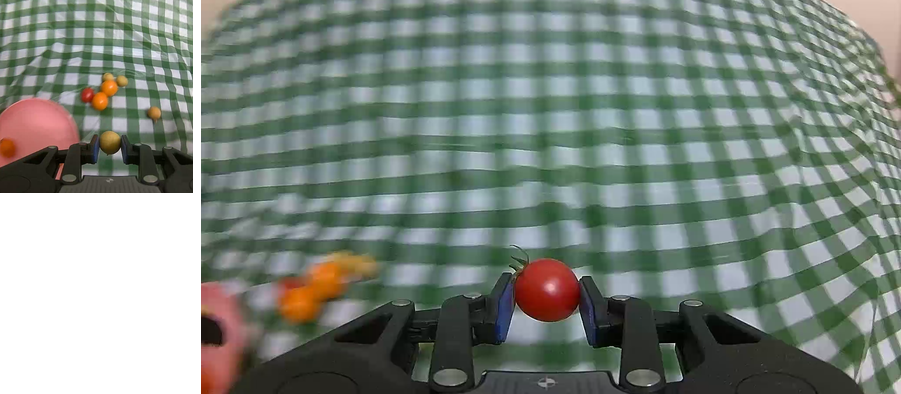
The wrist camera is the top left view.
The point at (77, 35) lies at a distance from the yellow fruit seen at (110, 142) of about 37 centimeters.
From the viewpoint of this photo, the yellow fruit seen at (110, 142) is 12 centimeters away.
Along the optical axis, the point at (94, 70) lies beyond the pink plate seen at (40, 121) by 9 centimeters.
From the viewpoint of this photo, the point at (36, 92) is 32 centimeters away.
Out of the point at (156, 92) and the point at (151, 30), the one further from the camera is the point at (151, 30).
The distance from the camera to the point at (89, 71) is 36 centimeters.
